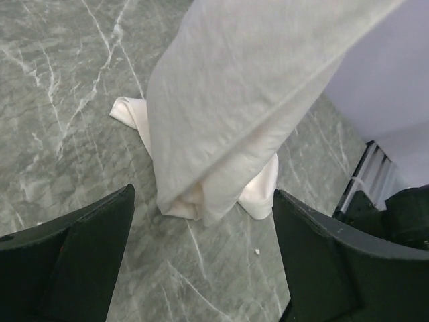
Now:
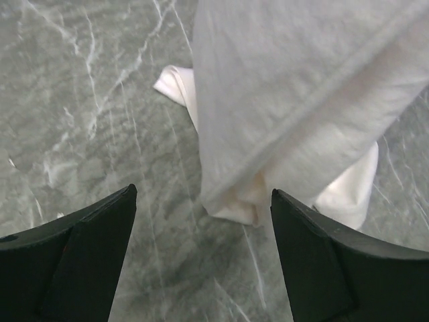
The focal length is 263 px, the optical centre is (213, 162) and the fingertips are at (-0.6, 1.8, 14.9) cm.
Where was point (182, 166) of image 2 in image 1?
[137, 178]
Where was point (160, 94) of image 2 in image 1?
[115, 119]
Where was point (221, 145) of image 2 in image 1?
[175, 166]
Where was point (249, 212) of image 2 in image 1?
[190, 210]
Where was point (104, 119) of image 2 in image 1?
[69, 142]
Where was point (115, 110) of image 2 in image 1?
[78, 134]
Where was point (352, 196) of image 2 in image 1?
[263, 193]
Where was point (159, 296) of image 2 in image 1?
[126, 278]
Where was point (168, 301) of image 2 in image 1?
[134, 281]
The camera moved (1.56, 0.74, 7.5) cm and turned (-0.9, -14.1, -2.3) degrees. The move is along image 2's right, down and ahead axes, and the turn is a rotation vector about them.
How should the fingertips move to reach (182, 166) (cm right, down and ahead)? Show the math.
Same point in image 1: (137, 178)
Lens distortion: small
Without the rotation = (137, 178) rotated by (0.9, 14.1, 2.3) degrees = (203, 172)
Shift in x = 203 − 182 = 21 px
Pixels from centre = 203 − 213 = -10 px
Depth = (focal length × move right − pixels from centre × move ahead) ÷ shift = (263 × 1.56 − (-10) × 7.5) ÷ 21 = (410.28 − (-75)) ÷ 21 = 485.28 ÷ 21 = 23.1 cm
Right of the camera = (x − centre x) × depth ÷ focal length = (182 − 213) × 23.1 ÷ 263 = -2.7 cm
Down from the camera = (y − centre y) × depth ÷ focal length = (166 − 162) × 23.1 ÷ 263 = 0.4 cm
Offset = (right, down, depth) − fingertips = (-2.7, 0.4, 23.1) − (-0.6, 1.8, 14.9) = (-2.1, -1.4, 8.2) cm
Is that point where the fingertips would close? no
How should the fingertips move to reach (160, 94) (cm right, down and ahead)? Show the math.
Same point in image 1: (115, 119)
Lens distortion: small
Without the rotation = (115, 119) rotated by (0.9, 14.1, 2.3) degrees = (185, 115)
Shift in x = 185 − 160 = 25 px
Pixels from centre = 185 − 213 = -28 px
Depth = (focal length × move right − pixels from centre × move ahead) ÷ shift = (263 × 1.56 − (-28) × 7.5) ÷ 25 = (410.28 − (-210)) ÷ 25 = 620.28 ÷ 25 = 24.8 cm
Right of the camera = (x − centre x) × depth ÷ focal length = (160 − 213) × 24.8 ÷ 263 = -5.0 cm
Down from the camera = (y − centre y) × depth ÷ focal length = (94 − 162) × 24.8 ÷ 263 = -6.4 cm
Offset = (right, down, depth) − fingertips = (-5.0, -6.4, 24.8) − (-0.6, 1.8, 14.9) = (-4.4, -8.2, 9.9) cm
Is that point where the fingertips would close? no
